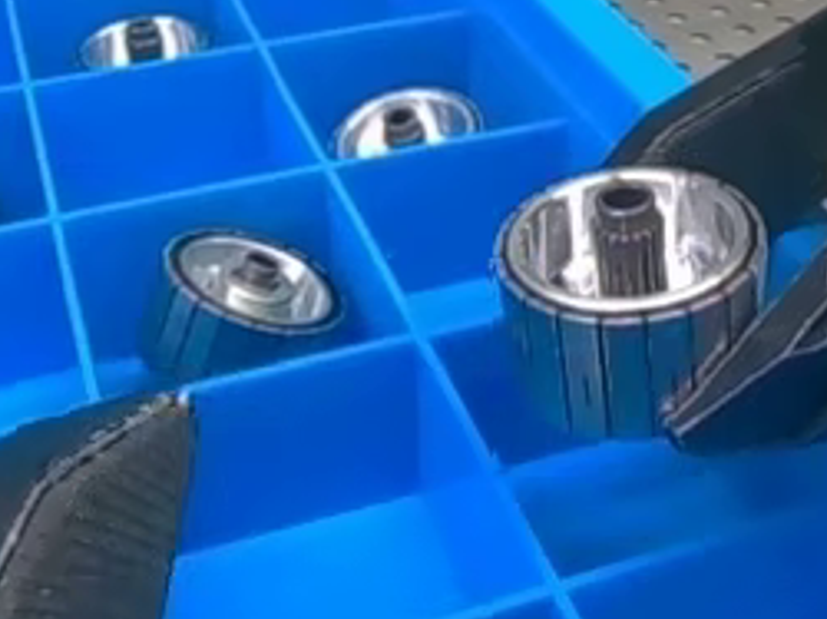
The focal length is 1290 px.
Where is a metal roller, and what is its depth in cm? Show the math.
Position in the image: (630, 269)
Opposite edges: (630, 170), (630, 435)
Size in the image = 435 - 170 = 265 px
True size ≈ 3.6 cm
Distance = focal length * true size / size in the image = 1290 * 3.6 / 265 = 17.5 cm
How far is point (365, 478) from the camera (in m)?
0.220
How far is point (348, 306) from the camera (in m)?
0.237
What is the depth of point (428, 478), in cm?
21.7
